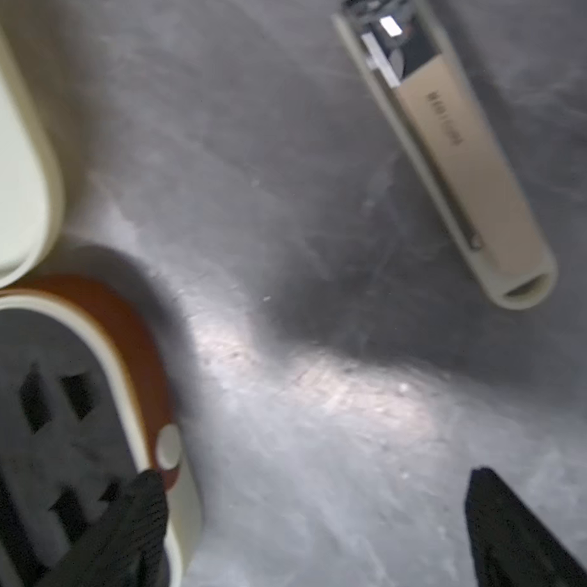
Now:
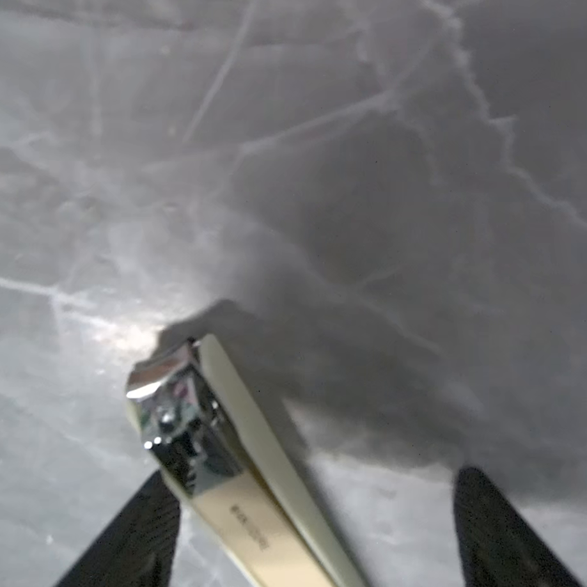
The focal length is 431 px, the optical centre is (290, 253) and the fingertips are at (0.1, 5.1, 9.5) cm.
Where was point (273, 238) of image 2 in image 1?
out of view
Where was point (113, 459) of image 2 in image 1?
[337, 95]
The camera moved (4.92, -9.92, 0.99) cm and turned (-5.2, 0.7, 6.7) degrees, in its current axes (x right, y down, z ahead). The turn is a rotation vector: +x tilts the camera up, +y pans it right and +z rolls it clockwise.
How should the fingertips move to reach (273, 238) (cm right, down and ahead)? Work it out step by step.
Same point in image 1: out of view, so can't triangulate
Depth by eye ~ 8.6 cm
Right of the camera = (x - centre x) * depth / focal length = (273 - 290) * 8.6 / 431 = -0.3 cm
Down from the camera = (y - centre y) * depth / focal length = (238 - 253) * 8.6 / 431 = -0.3 cm
From the fingertips = (right, down, depth) - fingertips = (-0.3, -0.3, 8.6) - (0.1, 5.1, 9.5) = (-0.4, -5.4, -0.9) cm
Would closing now pinch that exact spot? no
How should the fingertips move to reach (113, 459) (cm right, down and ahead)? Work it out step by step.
Same point in image 1: (337, 95)
Lens distortion: small
Without the rotation = (337, 95) rotated by (5.2, -0.7, -6.7) degrees = (312, 45)
Parallax in y = 45 - 459 = -414 px
Pixels from centre = 45 - 253 = -208 px
Depth = (focal length * move down - pixels from centre * move ahead) / parallax = (431 * (-9.92) - (-208) * 0.99) / (-414) = (-4275.52 - (-205.92)) / (-414) = -4069.6 / (-414) = 9.8 cm
Right of the camera ~ -4.1 cm
Down from the camera ~ 4.4 cm
From the fingertips = (right, down, depth) - fingertips = (-4.1, 4.4, 9.8) - (0.1, 5.1, 9.5) = (-4.2, -0.7, 0.3) cm
Would closing now pinch that exact spot? maybe
